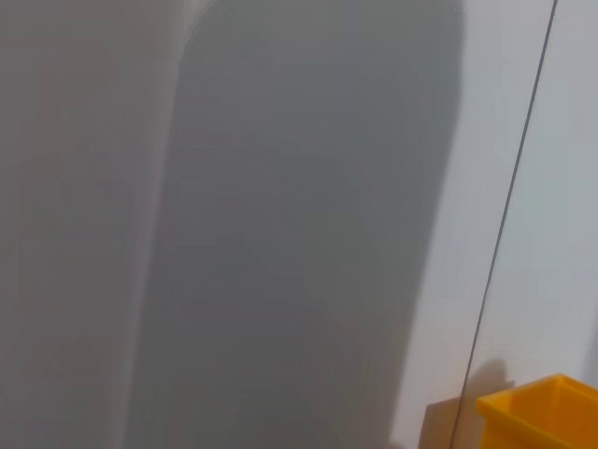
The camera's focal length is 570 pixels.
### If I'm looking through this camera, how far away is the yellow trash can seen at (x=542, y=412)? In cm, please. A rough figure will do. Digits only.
49

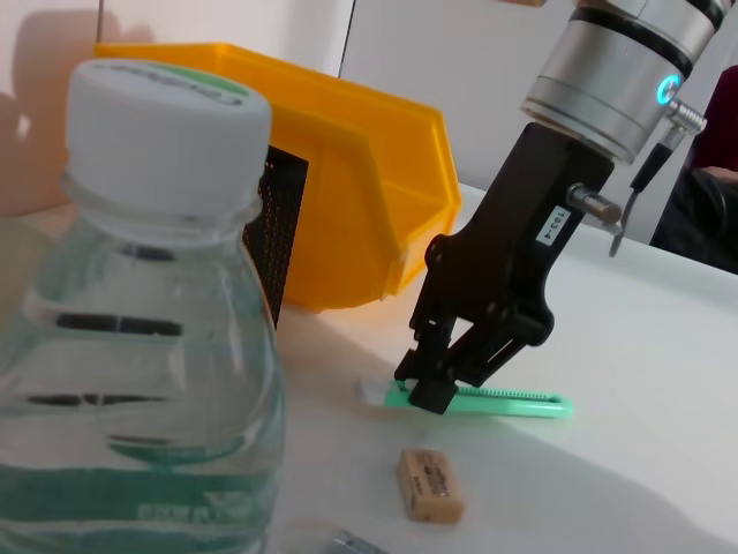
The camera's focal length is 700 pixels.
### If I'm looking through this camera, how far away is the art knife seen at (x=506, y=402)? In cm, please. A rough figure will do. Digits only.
38

